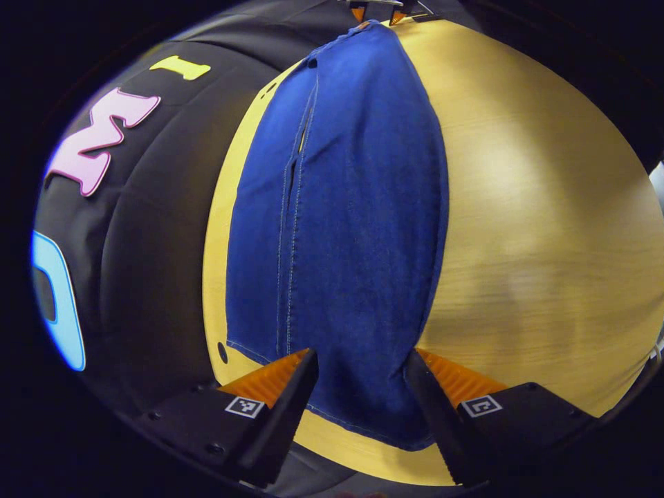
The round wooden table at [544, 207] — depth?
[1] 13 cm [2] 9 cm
2
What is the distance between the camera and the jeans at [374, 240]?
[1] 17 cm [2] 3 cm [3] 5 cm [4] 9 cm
1
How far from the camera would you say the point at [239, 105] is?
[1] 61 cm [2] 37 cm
1
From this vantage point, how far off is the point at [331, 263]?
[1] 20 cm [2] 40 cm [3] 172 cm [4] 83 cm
1
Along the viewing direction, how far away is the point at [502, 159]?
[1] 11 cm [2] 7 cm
1
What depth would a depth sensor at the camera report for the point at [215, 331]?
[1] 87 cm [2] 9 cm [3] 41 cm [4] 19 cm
3
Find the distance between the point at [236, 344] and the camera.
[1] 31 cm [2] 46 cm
1
